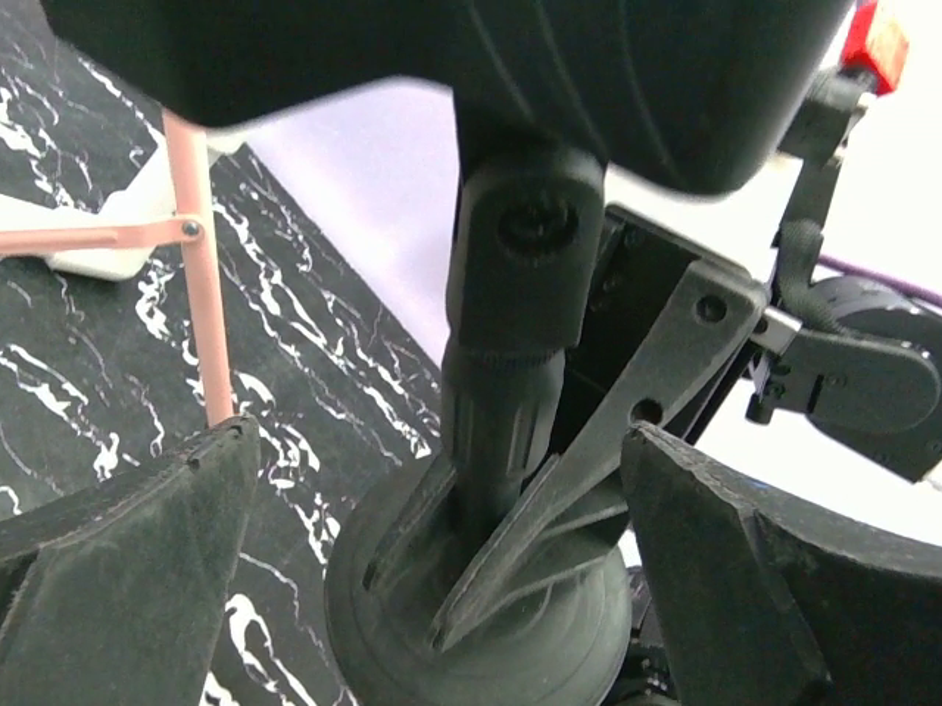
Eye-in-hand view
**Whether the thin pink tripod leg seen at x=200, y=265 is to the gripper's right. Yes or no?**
no

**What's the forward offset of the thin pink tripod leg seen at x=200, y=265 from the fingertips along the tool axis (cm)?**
approx. 11.1 centimetres

